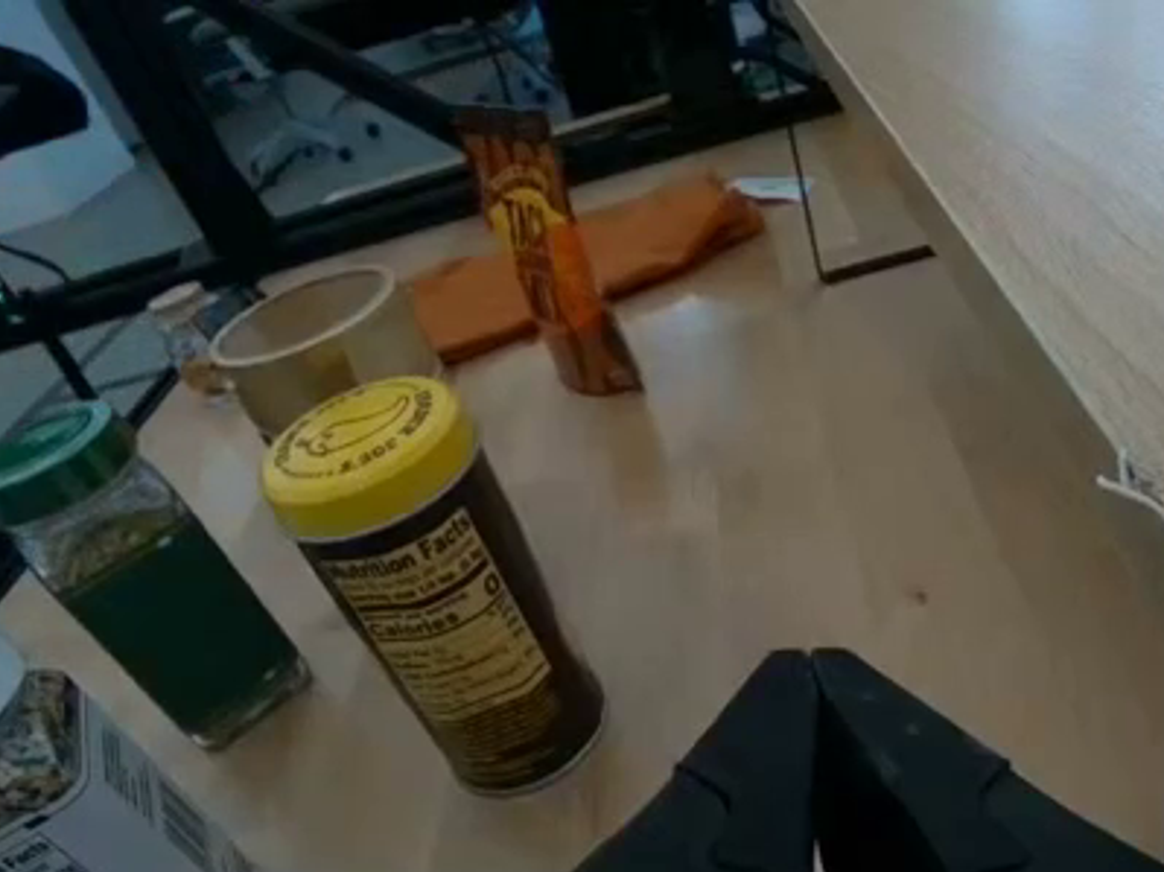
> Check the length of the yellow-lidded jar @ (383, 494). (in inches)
It's 4.6 inches long.
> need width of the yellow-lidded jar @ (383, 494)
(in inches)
About 1.8 inches.
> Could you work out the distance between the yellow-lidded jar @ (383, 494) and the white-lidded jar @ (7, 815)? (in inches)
Looks like 3.9 inches.
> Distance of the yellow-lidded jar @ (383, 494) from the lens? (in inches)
I'd say 8.1 inches.
